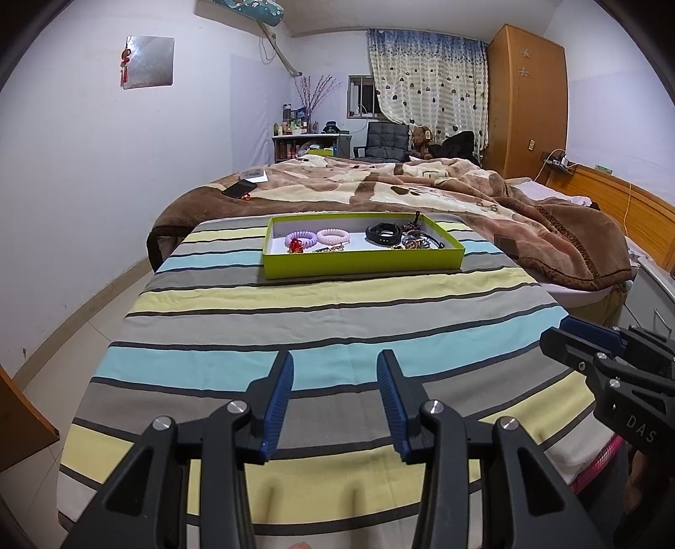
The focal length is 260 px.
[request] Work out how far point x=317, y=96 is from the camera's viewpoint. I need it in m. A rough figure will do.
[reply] 2.32
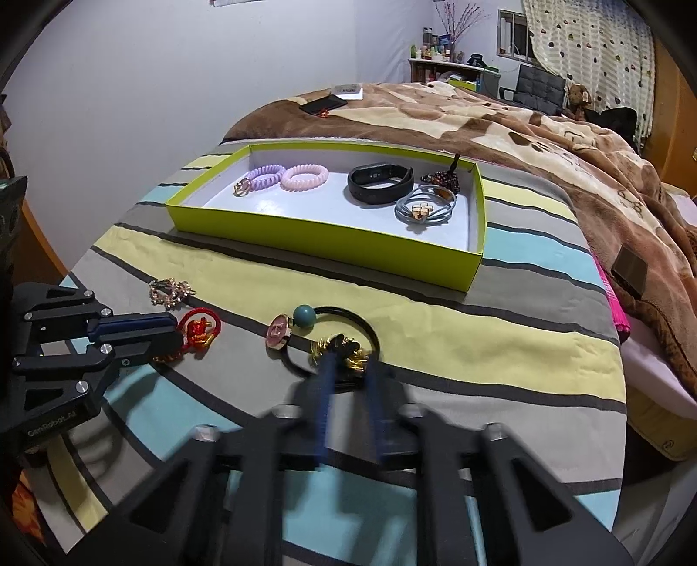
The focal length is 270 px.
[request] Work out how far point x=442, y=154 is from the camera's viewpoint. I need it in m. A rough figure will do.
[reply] 0.23
